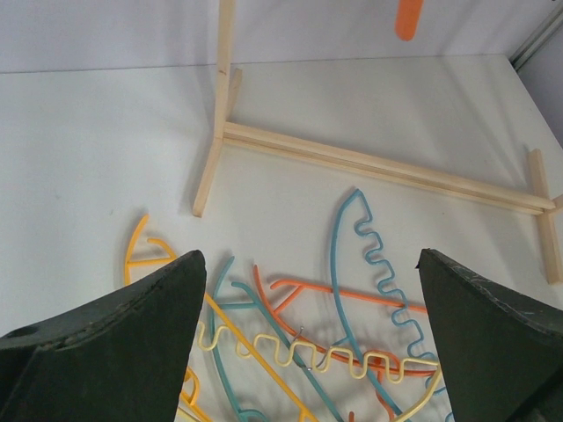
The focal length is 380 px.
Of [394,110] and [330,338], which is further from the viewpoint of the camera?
[394,110]

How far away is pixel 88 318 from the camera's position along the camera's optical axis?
8.7cm

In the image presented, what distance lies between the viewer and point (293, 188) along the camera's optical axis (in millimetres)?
598

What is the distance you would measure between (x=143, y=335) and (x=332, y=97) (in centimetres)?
65.3

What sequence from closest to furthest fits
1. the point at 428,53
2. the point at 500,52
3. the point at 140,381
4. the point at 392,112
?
the point at 140,381 → the point at 392,112 → the point at 428,53 → the point at 500,52

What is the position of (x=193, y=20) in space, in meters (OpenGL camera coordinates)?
(-0.131, 0.288, -0.585)

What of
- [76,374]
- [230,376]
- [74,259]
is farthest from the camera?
[74,259]

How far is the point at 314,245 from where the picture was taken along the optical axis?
56.4cm

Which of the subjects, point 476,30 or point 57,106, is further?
point 476,30

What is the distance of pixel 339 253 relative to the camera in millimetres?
564

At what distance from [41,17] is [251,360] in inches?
20.87

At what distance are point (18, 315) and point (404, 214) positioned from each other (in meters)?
0.54

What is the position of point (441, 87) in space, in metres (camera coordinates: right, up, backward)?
(0.331, 0.257, -0.754)

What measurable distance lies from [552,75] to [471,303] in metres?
0.94

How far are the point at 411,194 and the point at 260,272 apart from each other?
0.953ft

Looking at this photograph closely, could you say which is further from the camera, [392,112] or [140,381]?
[392,112]

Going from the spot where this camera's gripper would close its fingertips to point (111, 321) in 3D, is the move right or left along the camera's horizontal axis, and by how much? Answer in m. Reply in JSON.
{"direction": "left", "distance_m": 0.049}

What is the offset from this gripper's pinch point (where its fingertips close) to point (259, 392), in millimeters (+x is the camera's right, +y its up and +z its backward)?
(-39, -207, -321)

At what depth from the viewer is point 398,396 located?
48.9cm

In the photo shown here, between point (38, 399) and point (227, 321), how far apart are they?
0.43 meters

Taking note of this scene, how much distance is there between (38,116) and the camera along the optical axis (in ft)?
1.90

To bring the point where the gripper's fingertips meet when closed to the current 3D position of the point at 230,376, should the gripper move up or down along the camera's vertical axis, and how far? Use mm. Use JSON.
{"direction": "down", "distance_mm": 187}

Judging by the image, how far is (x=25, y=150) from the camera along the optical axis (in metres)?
0.56

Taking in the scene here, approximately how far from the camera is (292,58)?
703 millimetres

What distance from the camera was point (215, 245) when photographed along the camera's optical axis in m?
0.54

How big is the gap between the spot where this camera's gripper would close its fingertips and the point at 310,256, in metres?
0.41

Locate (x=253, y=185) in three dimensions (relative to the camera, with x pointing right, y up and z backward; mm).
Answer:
(-41, 39, -589)
